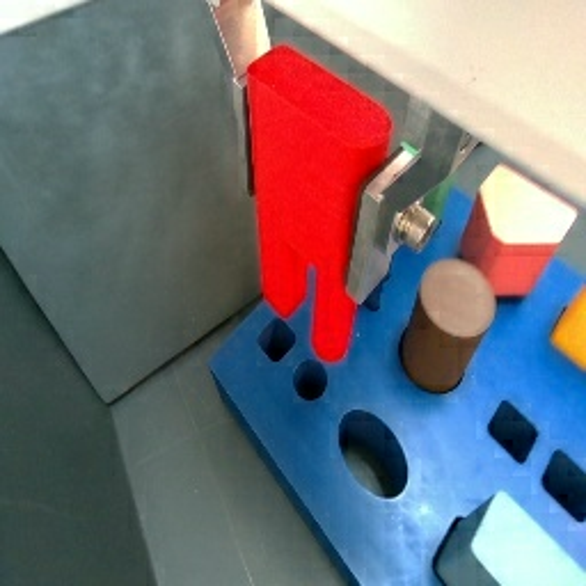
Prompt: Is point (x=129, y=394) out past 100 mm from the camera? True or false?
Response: True.

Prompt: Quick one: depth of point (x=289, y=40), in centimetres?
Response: 31.2

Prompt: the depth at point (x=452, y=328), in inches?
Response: 7.5

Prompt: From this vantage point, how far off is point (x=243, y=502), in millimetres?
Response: 252

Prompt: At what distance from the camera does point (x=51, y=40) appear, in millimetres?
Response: 251

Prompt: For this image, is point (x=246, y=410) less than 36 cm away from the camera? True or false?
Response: True.

